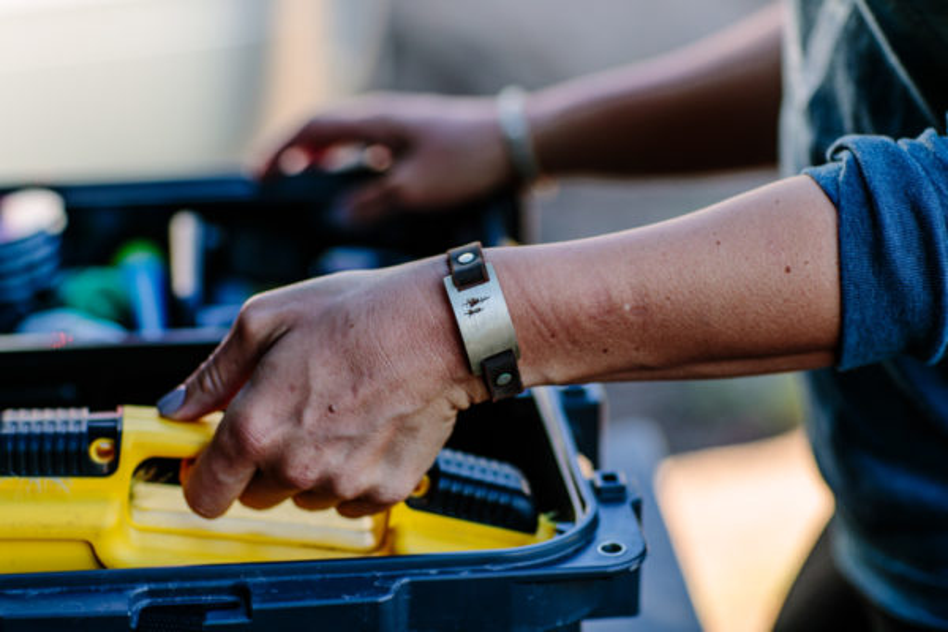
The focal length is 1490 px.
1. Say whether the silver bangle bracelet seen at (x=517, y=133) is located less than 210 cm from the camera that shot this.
Yes
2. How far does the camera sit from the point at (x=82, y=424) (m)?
Roughly 0.583 m
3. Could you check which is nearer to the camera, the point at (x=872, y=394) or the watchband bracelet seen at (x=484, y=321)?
The watchband bracelet seen at (x=484, y=321)
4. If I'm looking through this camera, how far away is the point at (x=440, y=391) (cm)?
Roughly 55.7 cm
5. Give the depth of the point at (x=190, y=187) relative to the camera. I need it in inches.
Roughly 37.7 in
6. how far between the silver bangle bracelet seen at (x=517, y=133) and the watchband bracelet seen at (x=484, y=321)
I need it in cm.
Roughly 36.5 cm
